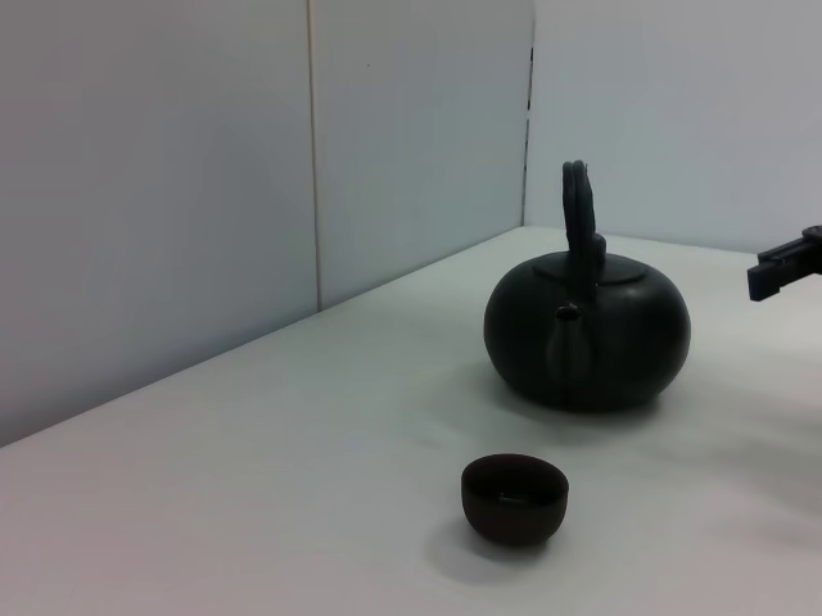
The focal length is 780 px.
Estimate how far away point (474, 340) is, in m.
0.629
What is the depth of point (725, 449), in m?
0.461
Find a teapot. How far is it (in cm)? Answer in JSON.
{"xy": [588, 326], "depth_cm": 47.1}
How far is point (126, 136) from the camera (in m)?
0.508
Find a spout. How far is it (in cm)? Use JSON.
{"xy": [569, 345], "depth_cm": 46.4}
